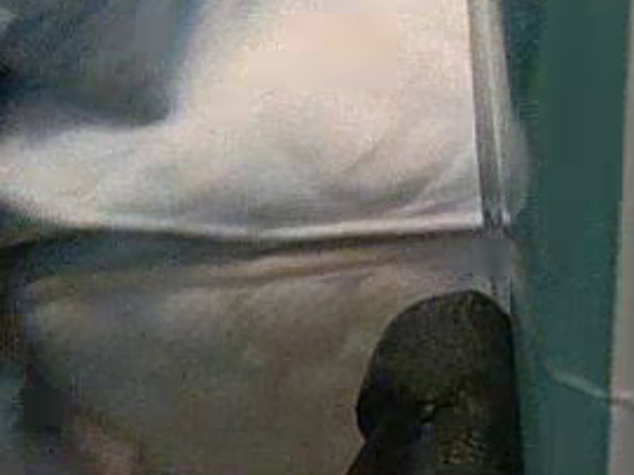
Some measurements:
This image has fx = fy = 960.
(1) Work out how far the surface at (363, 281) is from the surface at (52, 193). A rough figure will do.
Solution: 186 millimetres.
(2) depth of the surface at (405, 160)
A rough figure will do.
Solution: 527 millimetres.
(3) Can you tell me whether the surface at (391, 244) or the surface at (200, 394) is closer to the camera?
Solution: The surface at (391, 244).
